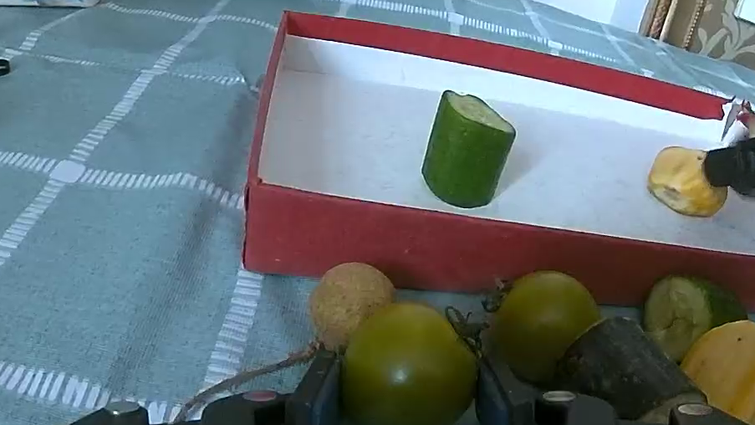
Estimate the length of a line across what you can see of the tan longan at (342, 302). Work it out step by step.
True span ≈ 2.6 cm
Endpoints: (313, 330), (378, 269)
Apparent span = √((378 − 313)² + (330 − 269)²) = 89 px
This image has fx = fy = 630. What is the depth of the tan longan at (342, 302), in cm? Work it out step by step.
Depth = focal length × true span / apparent span = 630 × 2.6 / 89 = 18.4 cm
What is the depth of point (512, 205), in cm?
27.4
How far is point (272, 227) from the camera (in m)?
0.19
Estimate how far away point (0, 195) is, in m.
0.20
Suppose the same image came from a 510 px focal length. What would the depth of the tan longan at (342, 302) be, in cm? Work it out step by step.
Depth = focal length × true span / apparent span = 510 × 2.6 / 89 = 14.9 cm
